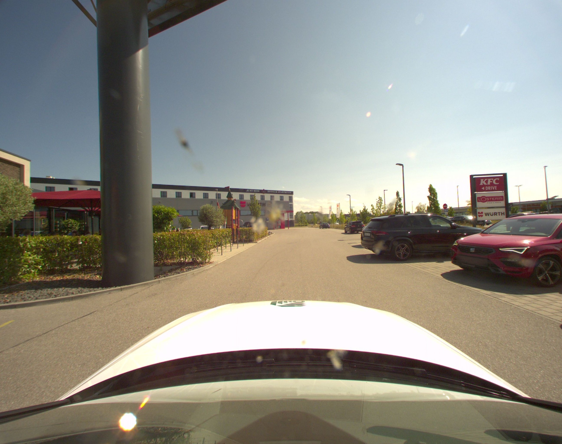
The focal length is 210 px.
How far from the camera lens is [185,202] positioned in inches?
1585

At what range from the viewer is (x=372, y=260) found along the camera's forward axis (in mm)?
8061

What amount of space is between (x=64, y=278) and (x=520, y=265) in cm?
1166

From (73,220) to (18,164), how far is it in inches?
272

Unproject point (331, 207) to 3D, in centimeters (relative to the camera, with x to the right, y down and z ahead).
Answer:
(1441, -421, 6541)

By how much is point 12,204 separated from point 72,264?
7.42 ft

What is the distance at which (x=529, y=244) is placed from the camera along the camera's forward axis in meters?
4.68

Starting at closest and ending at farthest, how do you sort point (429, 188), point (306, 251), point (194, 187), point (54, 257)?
point (54, 257) < point (306, 251) < point (429, 188) < point (194, 187)

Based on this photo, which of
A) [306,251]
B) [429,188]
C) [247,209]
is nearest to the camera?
[306,251]

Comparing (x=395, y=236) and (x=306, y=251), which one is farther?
(x=306, y=251)

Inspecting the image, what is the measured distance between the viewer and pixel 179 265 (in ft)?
23.9

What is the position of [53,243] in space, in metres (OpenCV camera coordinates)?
(-7.43, 0.72, 6.74)

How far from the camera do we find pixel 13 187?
20.1 ft

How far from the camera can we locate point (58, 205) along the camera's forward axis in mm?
10858

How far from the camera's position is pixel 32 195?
21.9 ft

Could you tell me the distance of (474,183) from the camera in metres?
15.5

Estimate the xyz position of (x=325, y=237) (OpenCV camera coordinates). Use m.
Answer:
(3.93, 1.60, 20.44)

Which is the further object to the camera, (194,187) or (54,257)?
(194,187)

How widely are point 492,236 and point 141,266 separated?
943cm

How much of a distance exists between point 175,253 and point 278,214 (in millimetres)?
47012

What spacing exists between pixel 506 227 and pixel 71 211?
74.1ft

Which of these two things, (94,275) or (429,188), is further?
(429,188)

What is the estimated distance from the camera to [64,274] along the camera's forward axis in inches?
254
